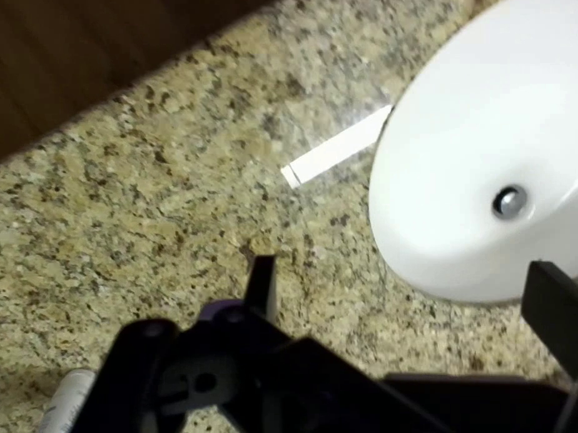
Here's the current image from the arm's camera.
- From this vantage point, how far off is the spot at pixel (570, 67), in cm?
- 44.2 centimetres.
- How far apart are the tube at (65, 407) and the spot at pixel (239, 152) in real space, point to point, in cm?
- 28.2 centimetres.
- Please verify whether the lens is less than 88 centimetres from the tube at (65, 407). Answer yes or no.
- Yes.
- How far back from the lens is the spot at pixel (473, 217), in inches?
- 18.9 inches.
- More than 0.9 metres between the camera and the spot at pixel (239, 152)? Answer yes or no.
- No.
